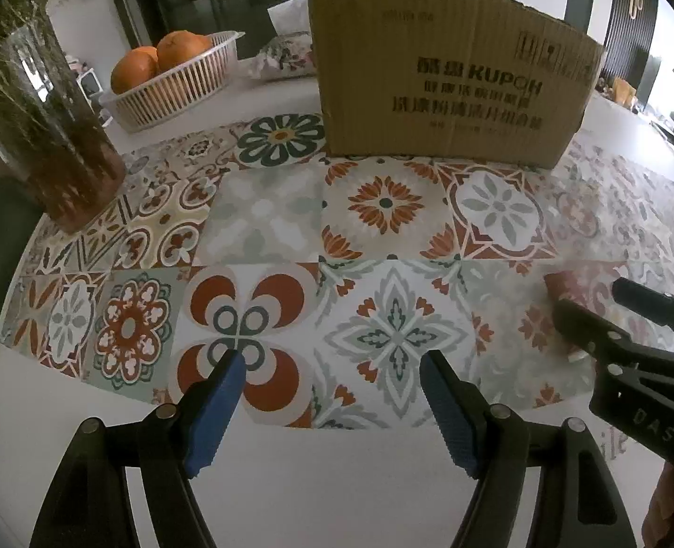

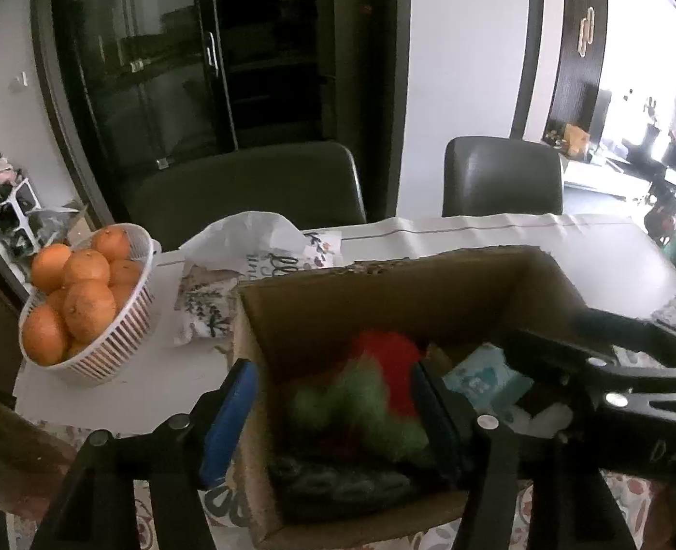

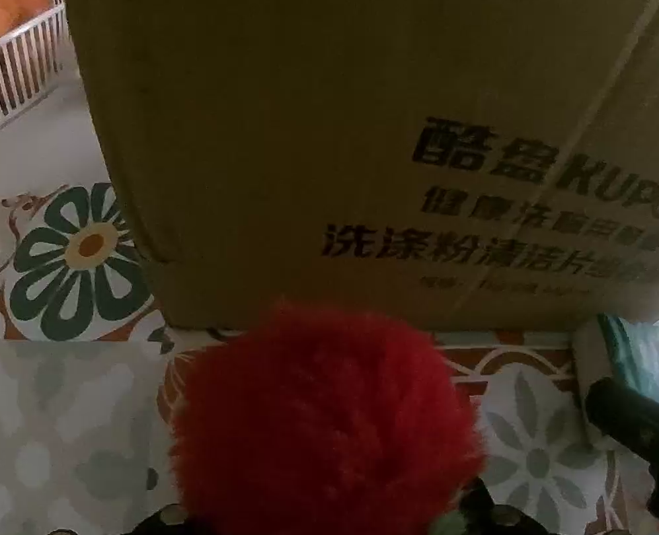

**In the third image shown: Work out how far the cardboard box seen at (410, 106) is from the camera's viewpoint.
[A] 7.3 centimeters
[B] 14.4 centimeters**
[A] 7.3 centimeters

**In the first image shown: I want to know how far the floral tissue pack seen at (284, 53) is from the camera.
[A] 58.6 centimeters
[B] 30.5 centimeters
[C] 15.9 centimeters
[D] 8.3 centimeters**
[B] 30.5 centimeters

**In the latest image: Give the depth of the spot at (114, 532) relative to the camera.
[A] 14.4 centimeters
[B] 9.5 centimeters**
[B] 9.5 centimeters

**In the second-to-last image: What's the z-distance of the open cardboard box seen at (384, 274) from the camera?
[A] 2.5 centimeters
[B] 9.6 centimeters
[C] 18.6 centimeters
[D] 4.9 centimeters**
[C] 18.6 centimeters

